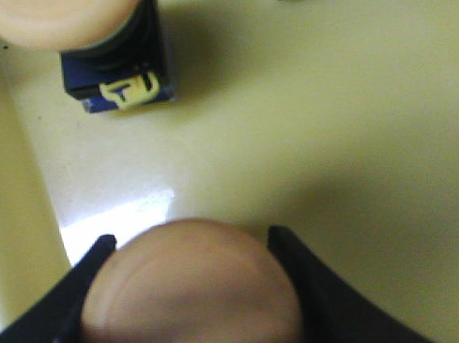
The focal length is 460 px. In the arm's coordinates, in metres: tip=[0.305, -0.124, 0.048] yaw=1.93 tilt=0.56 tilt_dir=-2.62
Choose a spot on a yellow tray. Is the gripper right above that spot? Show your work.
Yellow tray: at (329, 117)
Where the gripper would land: (200, 268)
Gap right in the picture ≈ 0.041 m
Gap up in the picture ≈ 0.048 m
Picture right, in the arm's axes = (cos(yaw), sin(yaw)) = (cos(1.93), sin(1.93)) = (-0.352, 0.936)
Picture up, in the arm's axes = (-sin(yaw), cos(yaw)) = (-0.936, -0.352)
Move = gap right × picture right + gap up × picture up = 0.041 × (-0.352, 0.936) + 0.048 × (-0.936, -0.352) = (-0.059, 0.021) m
Target = tip + move = (0.305, -0.124) + (-0.059, 0.021) = (0.246, -0.103) m
Length of the move = √((-0.059)² + 0.021²) = 0.063 m
Lined up (within 0.02 m)? 0.063 ≥ 0.02, so no
